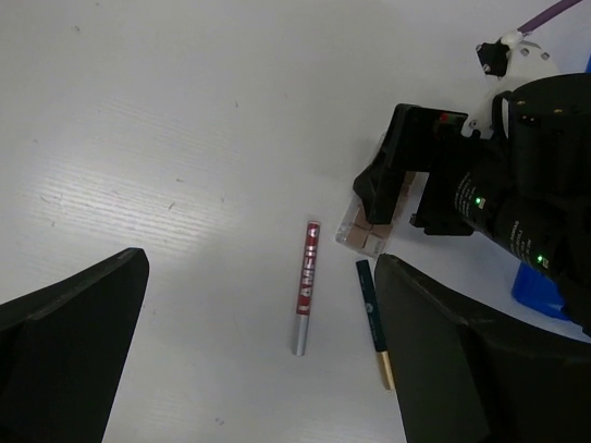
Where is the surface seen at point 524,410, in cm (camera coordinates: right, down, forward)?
(3.4, 2.8, 6.5)

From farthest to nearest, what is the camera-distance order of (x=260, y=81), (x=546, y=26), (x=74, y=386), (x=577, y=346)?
(x=546, y=26) > (x=260, y=81) > (x=74, y=386) > (x=577, y=346)

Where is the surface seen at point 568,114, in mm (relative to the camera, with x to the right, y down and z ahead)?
(134, -53, 214)

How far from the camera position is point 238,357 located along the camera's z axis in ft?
1.359

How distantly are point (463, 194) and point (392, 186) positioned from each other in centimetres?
5.5

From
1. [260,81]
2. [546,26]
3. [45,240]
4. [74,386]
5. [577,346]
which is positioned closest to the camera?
[577,346]

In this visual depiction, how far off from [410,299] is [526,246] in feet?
0.628

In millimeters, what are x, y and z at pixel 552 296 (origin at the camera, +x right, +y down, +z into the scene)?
(258, 75, 441)

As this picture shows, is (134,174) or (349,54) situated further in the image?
(349,54)

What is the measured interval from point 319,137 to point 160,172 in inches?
6.46

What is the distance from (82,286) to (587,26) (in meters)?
0.630

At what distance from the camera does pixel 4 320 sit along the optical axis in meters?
0.080

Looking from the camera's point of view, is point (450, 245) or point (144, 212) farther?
point (450, 245)

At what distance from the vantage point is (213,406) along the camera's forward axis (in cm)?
40.7

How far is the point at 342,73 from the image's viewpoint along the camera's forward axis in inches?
17.80

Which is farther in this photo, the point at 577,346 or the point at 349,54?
the point at 349,54

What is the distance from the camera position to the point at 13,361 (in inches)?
2.89

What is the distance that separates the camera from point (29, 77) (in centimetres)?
39.0

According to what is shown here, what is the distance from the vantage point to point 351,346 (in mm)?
437

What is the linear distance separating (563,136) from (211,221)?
0.971ft

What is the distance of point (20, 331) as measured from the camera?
0.075 metres

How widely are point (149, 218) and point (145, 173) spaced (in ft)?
0.143

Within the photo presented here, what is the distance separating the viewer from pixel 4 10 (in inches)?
15.30
